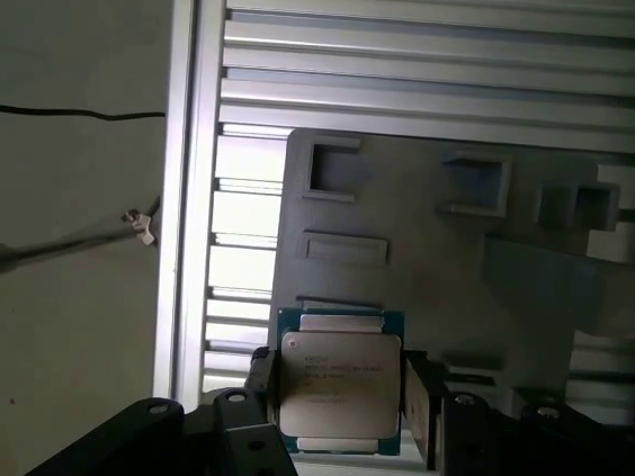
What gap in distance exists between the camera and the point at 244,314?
325 millimetres

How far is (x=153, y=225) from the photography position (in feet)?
3.044

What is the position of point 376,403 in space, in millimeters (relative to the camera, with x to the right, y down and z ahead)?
(21, 58, 158)

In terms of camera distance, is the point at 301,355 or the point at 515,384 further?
the point at 515,384

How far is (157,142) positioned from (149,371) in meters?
0.600

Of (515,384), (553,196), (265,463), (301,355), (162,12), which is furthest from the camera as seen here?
(162,12)

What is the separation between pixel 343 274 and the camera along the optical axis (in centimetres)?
31.5

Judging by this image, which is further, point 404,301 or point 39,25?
point 39,25

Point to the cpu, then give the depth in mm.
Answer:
(340, 380), 157 mm

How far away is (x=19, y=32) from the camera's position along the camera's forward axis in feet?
3.565

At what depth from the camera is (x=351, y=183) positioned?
0.310 meters

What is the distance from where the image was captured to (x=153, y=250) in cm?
112.8

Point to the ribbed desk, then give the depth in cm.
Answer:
(439, 56), 30.9 cm

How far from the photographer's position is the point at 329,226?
0.312m

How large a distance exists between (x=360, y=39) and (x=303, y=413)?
9.93 inches

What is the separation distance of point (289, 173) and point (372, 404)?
187 mm

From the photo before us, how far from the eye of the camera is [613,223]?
0.899 ft

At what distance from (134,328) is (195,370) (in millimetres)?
920

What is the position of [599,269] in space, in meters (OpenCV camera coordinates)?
(0.112, 0.013, 0.178)
